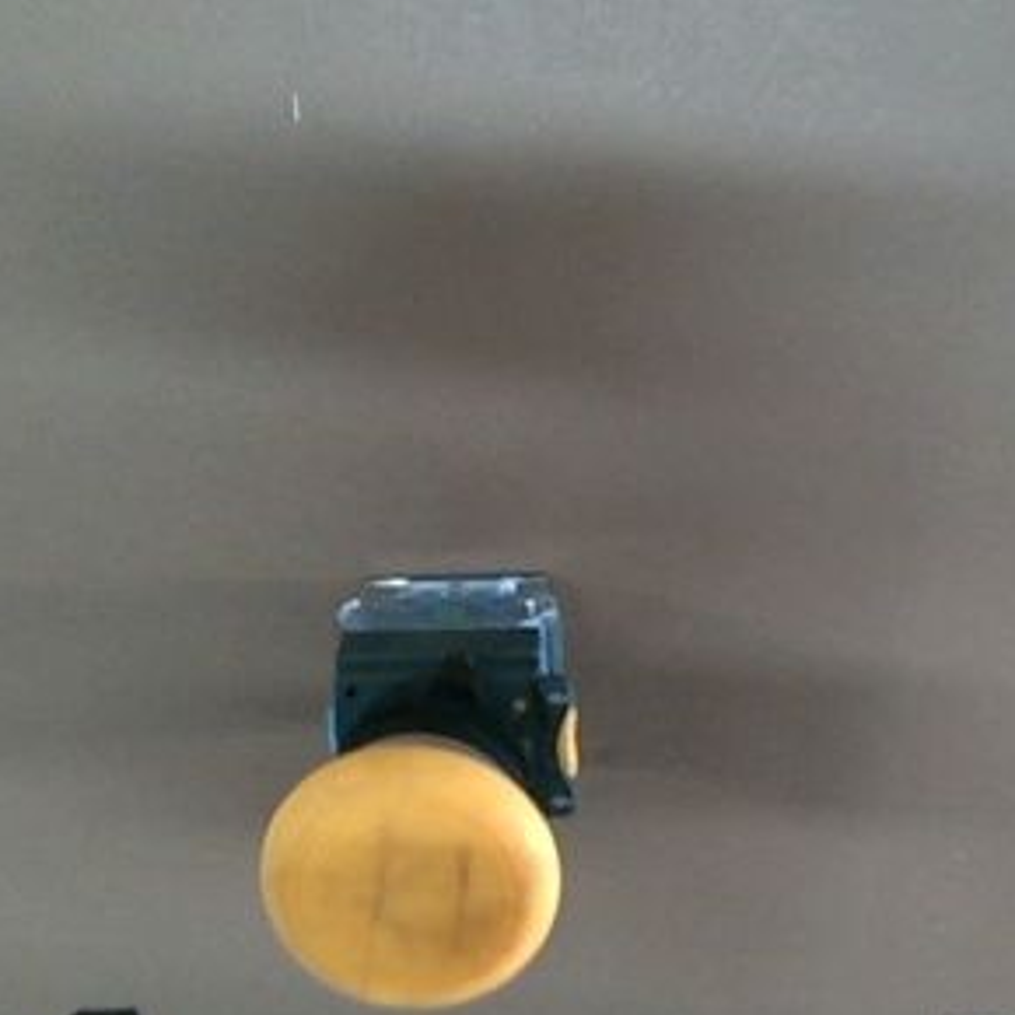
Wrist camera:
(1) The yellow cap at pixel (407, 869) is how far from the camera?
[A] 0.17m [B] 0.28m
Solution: A
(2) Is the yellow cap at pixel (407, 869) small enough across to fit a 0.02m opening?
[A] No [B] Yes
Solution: A
